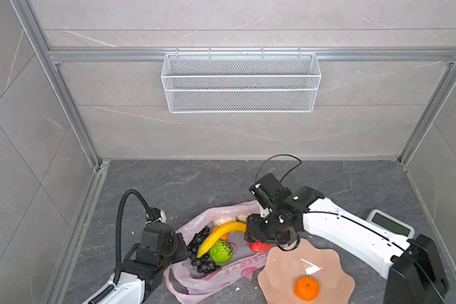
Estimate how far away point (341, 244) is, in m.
0.578
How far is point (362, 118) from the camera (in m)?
1.131
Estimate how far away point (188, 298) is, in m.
0.818
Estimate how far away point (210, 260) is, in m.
0.935
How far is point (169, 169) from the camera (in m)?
1.213
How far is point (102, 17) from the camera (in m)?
0.869
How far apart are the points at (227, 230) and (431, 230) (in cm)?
69.6
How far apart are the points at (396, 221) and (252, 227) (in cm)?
51.3
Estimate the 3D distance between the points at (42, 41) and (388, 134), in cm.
115.5
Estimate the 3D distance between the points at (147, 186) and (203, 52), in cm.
50.1
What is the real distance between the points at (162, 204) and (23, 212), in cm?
39.4
